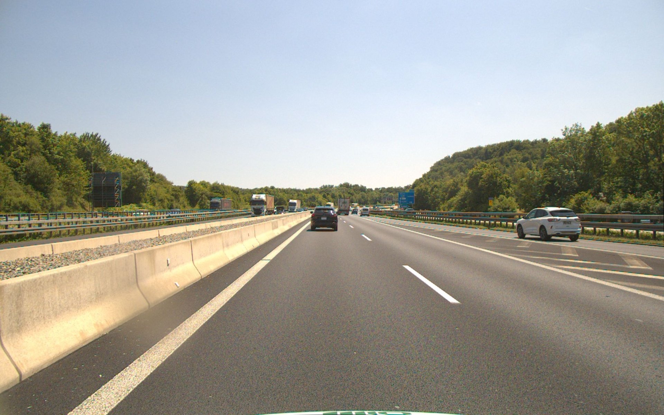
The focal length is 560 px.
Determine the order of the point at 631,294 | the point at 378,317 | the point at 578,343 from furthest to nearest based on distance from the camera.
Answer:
the point at 631,294, the point at 378,317, the point at 578,343

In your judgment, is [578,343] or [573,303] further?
[573,303]

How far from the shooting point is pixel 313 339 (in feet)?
21.0

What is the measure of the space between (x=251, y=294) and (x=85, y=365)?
14.7 feet

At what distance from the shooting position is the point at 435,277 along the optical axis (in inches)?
493

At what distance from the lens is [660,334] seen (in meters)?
6.86

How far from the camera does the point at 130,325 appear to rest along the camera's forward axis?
23.6ft

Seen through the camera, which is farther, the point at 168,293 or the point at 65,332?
the point at 168,293

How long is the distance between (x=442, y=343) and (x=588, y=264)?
11077 mm

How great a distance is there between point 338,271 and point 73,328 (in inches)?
309

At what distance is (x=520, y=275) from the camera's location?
12.7 meters

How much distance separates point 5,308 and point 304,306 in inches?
176

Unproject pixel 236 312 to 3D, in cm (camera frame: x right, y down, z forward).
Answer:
(-148, 151, 818)

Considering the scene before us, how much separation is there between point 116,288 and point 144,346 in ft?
5.22

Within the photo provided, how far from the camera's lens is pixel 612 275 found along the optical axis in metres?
13.0

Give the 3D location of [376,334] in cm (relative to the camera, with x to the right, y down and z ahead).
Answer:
(46, 149, 673)

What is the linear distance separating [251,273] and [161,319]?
5274mm

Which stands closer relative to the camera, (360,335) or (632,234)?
(360,335)

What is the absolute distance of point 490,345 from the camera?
20.7 ft

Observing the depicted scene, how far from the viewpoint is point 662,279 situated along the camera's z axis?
1228cm

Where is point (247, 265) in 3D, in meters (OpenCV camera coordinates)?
(-2.37, 1.52, 14.66)

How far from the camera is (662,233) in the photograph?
2715 cm

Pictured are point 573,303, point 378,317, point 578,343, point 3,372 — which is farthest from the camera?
point 573,303
